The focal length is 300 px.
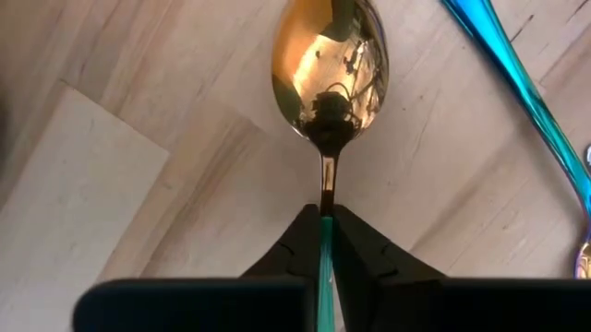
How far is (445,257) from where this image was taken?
0.342ft

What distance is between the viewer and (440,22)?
0.09 m

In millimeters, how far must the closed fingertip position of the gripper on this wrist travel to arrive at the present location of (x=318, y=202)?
13

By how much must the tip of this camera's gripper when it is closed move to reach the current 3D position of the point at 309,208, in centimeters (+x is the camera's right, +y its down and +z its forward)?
(-0.6, -0.6, -1.0)

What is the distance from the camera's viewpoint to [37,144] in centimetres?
9.6

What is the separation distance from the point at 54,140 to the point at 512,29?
14.5 centimetres

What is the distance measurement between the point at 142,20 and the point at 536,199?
0.14 meters

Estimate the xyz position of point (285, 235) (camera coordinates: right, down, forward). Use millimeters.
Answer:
(-3, 18, 79)

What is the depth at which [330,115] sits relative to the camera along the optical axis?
0.08m

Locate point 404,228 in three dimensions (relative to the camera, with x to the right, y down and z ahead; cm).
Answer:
(3.6, 2.0, 10.2)

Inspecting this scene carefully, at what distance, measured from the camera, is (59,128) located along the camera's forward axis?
0.10m

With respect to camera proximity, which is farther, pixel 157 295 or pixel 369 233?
pixel 369 233

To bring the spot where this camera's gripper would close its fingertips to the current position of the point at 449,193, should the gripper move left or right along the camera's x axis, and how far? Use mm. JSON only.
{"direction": "right", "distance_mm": 40}

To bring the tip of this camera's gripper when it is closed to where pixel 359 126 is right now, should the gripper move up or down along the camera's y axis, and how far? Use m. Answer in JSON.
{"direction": "up", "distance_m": 0.031}

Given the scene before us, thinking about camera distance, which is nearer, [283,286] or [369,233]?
[283,286]

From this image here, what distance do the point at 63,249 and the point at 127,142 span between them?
0.05 metres

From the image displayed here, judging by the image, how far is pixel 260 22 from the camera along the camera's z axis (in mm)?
86

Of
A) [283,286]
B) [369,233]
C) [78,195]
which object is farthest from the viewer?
[78,195]

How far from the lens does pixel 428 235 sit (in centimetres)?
10.2

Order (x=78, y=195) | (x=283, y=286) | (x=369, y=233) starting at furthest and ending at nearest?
(x=78, y=195) > (x=369, y=233) > (x=283, y=286)

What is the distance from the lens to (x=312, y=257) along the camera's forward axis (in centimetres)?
6.7

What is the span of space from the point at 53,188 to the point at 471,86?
13.9 cm

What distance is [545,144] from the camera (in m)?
0.09

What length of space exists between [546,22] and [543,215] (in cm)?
6.1

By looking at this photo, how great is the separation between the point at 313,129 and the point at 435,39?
1.76 inches

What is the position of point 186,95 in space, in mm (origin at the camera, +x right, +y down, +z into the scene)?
(-34, -23, 92)

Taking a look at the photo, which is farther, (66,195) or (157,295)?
(66,195)
